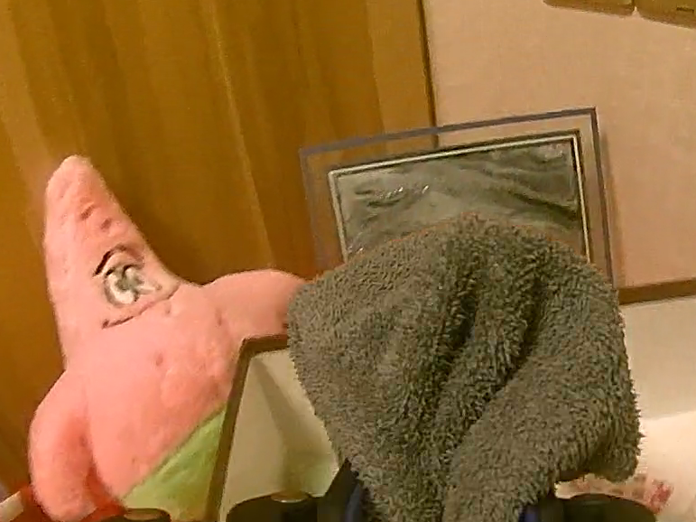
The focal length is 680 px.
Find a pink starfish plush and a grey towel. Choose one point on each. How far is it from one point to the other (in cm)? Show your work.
Pink starfish plush: at (126, 424), depth ≈ 35.7 cm
Grey towel: at (458, 358), depth ≈ 12.7 cm
Difference in the image plane ≈ 19.6 cm
Depth difference = 35.7 − 12.7 = 23.0 cm
Distance = √(difference in the image plane² + depth difference²) = √(19.6² + 23.0²) = 30.2 cm
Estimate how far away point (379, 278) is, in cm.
13.4
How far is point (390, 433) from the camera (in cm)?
12.1
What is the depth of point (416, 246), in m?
0.133
